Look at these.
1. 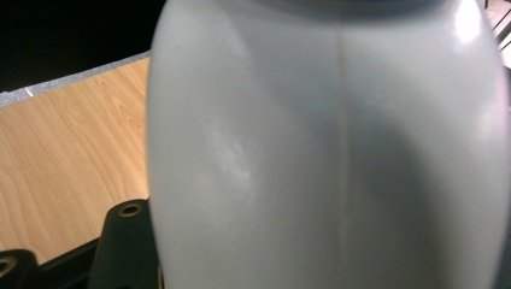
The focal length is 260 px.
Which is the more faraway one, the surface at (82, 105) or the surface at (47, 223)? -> The surface at (82, 105).
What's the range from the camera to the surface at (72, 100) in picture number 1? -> About 17.1 inches.
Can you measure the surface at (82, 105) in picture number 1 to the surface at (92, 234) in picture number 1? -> About 9.1 inches.
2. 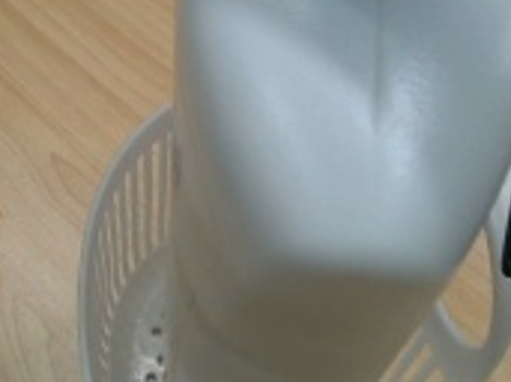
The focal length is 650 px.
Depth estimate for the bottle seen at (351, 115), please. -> About 2.9 inches.
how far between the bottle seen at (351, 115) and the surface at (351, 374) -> About 2.2 inches.
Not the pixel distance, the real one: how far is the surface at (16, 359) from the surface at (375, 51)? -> About 8.7 inches.
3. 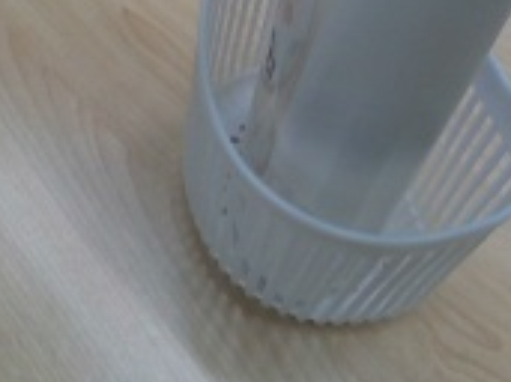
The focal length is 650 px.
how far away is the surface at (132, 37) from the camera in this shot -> About 12.5 inches.
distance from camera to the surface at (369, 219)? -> About 8.1 inches.
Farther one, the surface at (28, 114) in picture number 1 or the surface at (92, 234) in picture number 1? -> The surface at (28, 114) in picture number 1.
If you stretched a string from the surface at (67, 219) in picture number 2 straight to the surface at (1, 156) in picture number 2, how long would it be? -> About 2.0 inches.
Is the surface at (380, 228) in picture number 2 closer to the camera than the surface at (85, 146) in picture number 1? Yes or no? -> Yes.
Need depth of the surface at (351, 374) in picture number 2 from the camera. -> About 4.4 inches.
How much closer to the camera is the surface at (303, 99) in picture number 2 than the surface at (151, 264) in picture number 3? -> 7.2 inches.
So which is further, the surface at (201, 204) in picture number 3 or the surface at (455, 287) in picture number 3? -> The surface at (455, 287) in picture number 3.
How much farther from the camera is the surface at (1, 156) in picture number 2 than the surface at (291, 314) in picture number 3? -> 2.2 inches.
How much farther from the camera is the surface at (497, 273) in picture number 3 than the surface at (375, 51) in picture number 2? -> 8.0 inches.
